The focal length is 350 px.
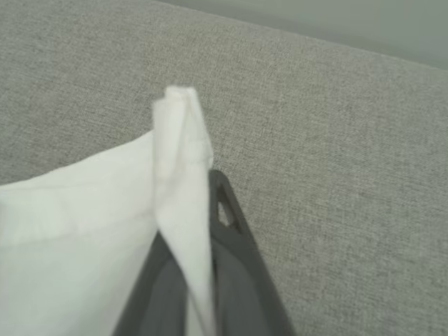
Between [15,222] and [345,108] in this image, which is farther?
[345,108]

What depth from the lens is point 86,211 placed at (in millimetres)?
149

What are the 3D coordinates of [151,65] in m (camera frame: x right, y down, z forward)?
(-0.042, -0.059, 0.198)

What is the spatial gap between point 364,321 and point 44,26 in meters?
0.228

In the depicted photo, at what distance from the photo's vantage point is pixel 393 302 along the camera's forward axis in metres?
0.158

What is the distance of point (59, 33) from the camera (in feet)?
0.651

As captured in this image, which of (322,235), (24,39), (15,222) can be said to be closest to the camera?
(15,222)

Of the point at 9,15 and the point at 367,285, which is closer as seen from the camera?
the point at 367,285

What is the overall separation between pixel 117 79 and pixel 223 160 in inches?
3.00

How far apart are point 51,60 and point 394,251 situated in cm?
20.0

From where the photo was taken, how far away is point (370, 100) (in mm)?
208

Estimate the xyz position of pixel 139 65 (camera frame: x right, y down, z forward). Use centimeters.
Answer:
(-4.8, -5.8, 19.6)

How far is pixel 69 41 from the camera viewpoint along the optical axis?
19.7 cm

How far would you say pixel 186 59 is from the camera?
20.3cm

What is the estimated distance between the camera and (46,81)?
181 mm

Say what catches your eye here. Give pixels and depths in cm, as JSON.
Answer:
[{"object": "white sleeve", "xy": [55, 256], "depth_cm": 13.7}]

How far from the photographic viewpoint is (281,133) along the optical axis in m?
0.188

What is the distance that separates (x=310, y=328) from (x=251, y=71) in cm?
13.5
